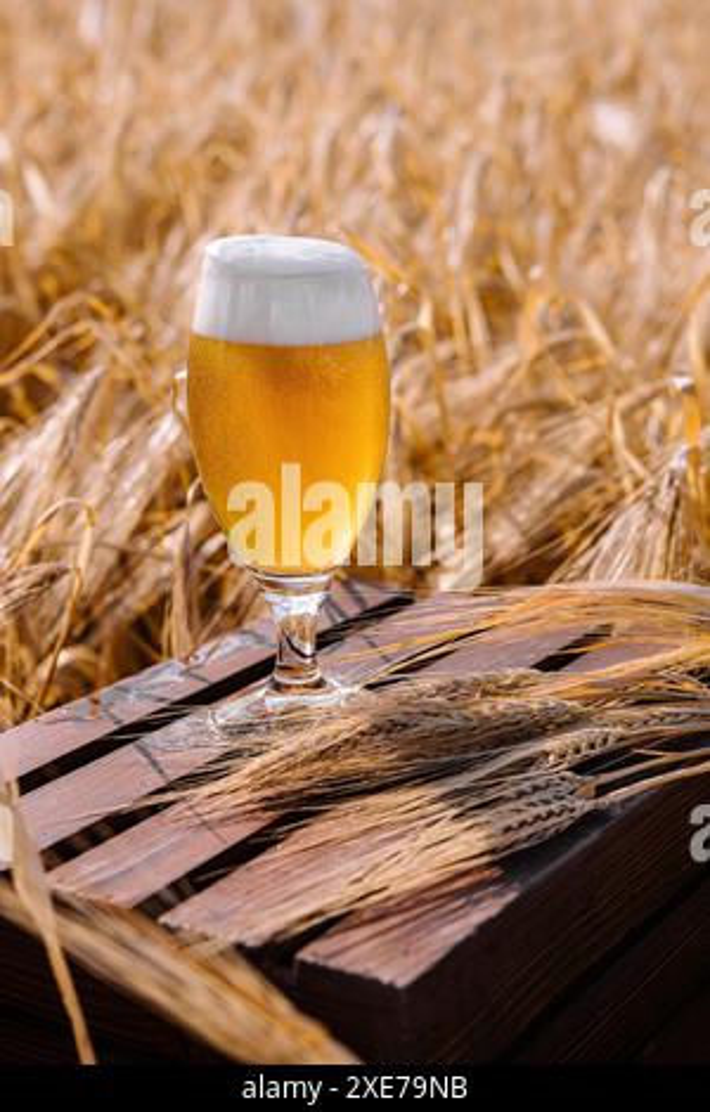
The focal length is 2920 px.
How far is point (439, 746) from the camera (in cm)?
106.4
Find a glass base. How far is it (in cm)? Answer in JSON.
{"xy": [275, 706], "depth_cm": 111.7}
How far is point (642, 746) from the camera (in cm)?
109.8
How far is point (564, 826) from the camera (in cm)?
101.9
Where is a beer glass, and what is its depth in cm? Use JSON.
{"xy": [287, 431], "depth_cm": 107.6}
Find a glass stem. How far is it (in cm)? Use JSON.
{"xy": [297, 630], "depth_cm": 113.0}
